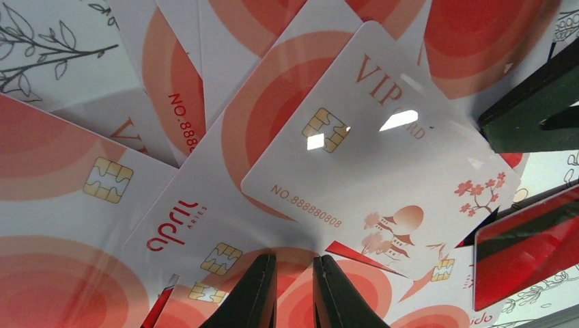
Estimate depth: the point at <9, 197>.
Approx. 71 mm
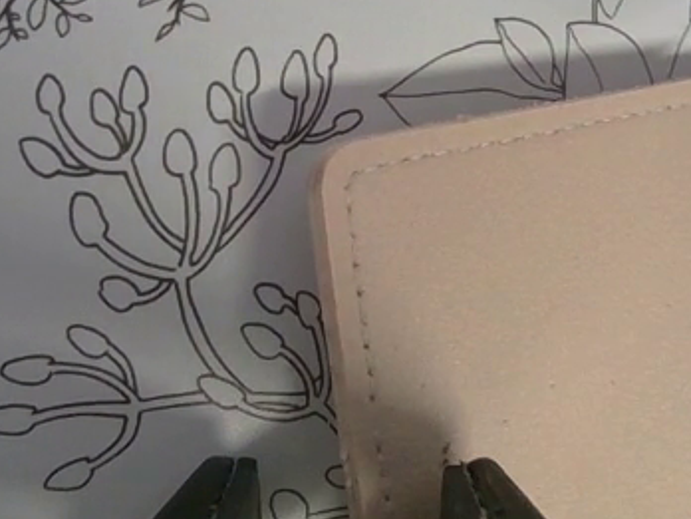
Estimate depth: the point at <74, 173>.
Approx. 84 mm
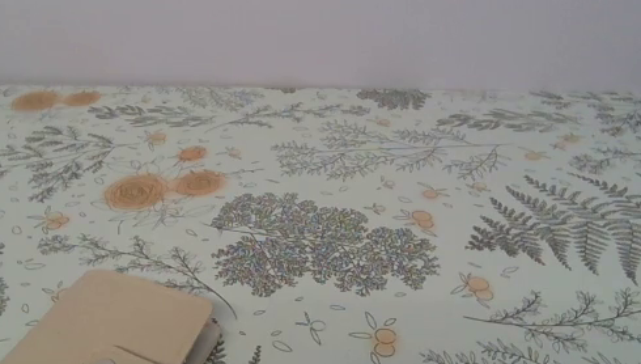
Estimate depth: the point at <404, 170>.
Approx. 378 mm
